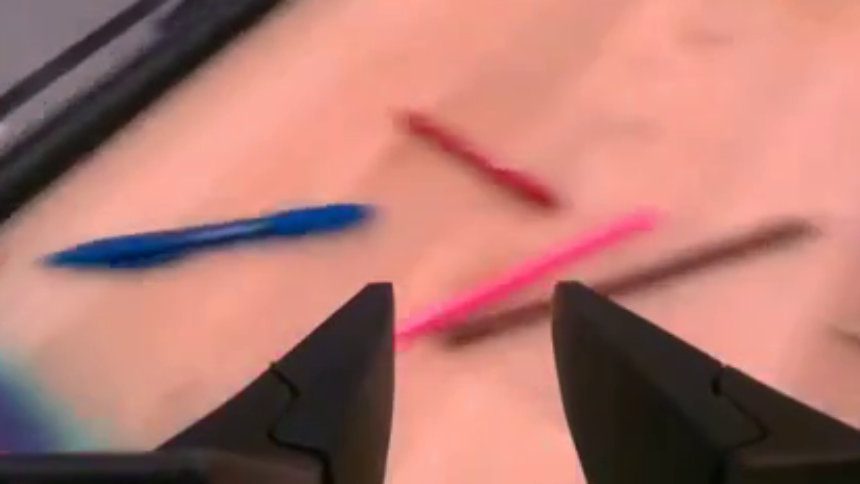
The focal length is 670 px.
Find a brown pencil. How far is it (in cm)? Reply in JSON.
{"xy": [638, 277], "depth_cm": 26.9}
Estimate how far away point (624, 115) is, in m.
0.32
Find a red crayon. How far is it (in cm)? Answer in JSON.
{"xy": [476, 160], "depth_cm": 30.4}
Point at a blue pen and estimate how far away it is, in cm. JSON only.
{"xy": [212, 235], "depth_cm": 28.4}
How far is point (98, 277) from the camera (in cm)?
28.2
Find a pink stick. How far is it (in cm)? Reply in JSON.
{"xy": [524, 277], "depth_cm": 26.9}
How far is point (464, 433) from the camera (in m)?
0.24
